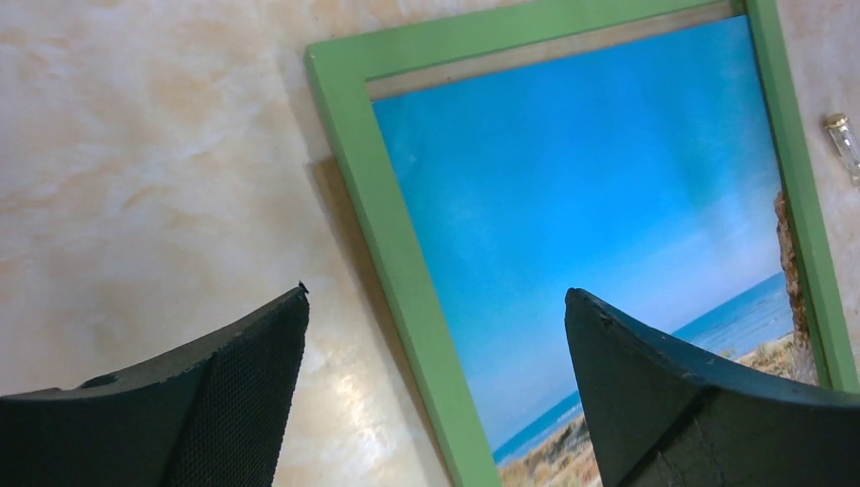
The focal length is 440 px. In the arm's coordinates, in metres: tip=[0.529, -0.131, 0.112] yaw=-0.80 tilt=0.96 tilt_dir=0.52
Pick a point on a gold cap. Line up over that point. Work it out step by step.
Gold cap: pixel (837, 121)
Where the gripper would land: (391, 290)
Offset right in the picture ≈ 0.384 m
Offset up in the picture ≈ 0.134 m
Picture right, in the arm's axes = (cos(yaw), sin(yaw)) = (cos(-0.80), sin(-0.80)) = (0.697, -0.717)
Picture up, in the arm's axes = (-sin(yaw), cos(yaw)) = (0.717, 0.697)
Move = offset right × picture right + offset up × picture up = 0.384 × (0.697, -0.717) + 0.134 × (0.717, 0.697) = (0.364, -0.182) m
New position = tip + move = (0.529, -0.131) + (0.364, -0.182) = (0.893, -0.313) m
Length of the move = √(0.364² + (-0.182)²) = 0.407 m
Lined up before moving (within 0.02 m)? 0.407 ≥ 0.02, so no
